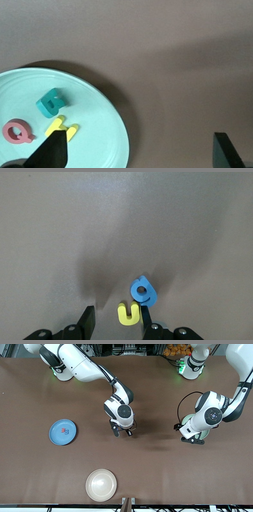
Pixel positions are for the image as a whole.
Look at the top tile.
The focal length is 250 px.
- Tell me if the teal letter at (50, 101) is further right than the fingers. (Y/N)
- N
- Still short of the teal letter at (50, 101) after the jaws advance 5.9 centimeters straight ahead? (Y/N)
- Y
